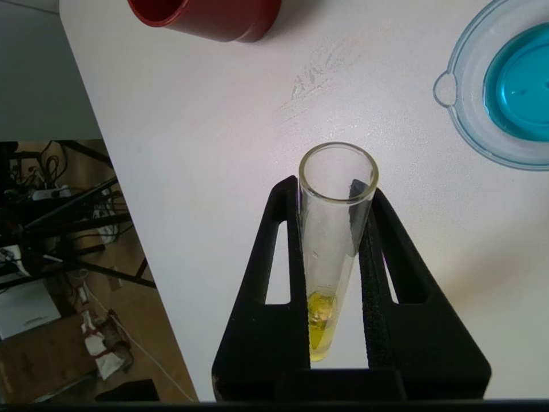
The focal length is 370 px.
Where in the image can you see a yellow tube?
(331, 252)

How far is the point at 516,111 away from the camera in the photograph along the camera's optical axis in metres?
0.205

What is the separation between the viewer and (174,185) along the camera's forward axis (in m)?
0.411

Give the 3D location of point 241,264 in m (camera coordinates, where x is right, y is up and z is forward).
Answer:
(-0.031, -0.057, 0.364)

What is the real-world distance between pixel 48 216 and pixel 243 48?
1.187 meters

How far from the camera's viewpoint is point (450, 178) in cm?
23.5

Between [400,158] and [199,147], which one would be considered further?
[199,147]

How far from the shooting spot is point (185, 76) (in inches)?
14.73

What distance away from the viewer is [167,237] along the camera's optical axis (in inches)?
17.02

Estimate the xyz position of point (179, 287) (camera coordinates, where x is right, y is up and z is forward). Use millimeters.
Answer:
(-109, -94, 433)

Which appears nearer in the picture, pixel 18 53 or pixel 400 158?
pixel 400 158

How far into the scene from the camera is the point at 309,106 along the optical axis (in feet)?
0.959

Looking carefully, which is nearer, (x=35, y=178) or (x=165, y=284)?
(x=165, y=284)

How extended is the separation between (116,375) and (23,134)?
6.354 feet

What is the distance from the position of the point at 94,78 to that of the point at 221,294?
0.317 metres

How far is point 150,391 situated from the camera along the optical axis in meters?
2.044

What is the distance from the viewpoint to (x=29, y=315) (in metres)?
2.279

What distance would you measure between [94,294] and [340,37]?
246.3 cm
